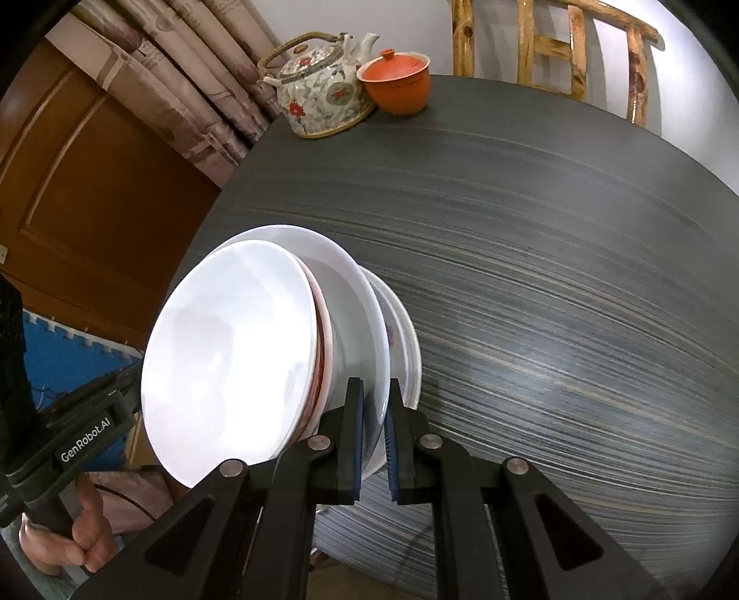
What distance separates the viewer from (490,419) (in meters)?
0.18

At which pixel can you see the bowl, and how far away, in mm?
(231,351), 149 mm

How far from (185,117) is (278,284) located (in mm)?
709

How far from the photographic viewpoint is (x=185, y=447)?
0.11m

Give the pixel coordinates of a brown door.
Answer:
(83, 185)

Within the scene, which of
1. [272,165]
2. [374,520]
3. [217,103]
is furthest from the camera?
[217,103]

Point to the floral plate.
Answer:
(407, 342)

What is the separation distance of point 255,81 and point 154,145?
0.34 meters

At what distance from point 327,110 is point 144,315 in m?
0.86

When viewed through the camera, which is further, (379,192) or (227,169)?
(227,169)

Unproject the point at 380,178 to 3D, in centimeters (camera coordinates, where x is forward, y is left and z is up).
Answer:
(27.6, -1.3, 14.1)

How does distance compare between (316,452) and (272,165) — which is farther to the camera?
(272,165)

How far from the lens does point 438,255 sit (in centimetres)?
23.1

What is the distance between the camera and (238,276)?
136mm

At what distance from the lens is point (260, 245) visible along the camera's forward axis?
122 millimetres

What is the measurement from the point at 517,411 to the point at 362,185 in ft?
0.84

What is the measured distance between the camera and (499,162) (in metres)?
0.24

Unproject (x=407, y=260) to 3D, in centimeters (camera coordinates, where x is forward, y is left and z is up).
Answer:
(23.9, -3.3, 4.4)

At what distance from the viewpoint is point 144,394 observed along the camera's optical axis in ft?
0.39

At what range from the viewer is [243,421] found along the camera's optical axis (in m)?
0.14
